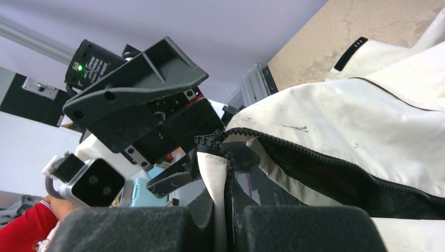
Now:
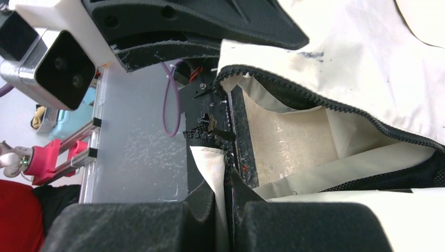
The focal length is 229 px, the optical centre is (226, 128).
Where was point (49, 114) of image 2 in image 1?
[125, 194]
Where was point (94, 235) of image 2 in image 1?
on the gripper
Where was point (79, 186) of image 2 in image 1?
out of view
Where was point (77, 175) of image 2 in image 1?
out of view
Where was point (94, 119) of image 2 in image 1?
[173, 199]
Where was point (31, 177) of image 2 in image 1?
out of view
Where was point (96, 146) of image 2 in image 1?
hidden
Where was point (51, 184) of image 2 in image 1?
out of view
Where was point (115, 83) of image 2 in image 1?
hidden
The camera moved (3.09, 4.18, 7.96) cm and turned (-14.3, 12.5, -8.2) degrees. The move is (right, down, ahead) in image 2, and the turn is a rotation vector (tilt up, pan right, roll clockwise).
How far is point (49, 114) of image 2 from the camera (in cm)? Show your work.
Same point in image 1: (125, 194)
Lens distortion: small
Corrected for the turn = (125, 194) rotated by (14.3, -12.5, 8.2) degrees = (57, 120)
Parallax in x = 57 − 49 = 8 px, too small to triangulate
Estimated depth ≈ 207.5 cm
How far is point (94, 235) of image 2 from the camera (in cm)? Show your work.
Same point in image 1: it moves with the camera, so can't triangulate
Estimated depth ≈ 3.3 cm
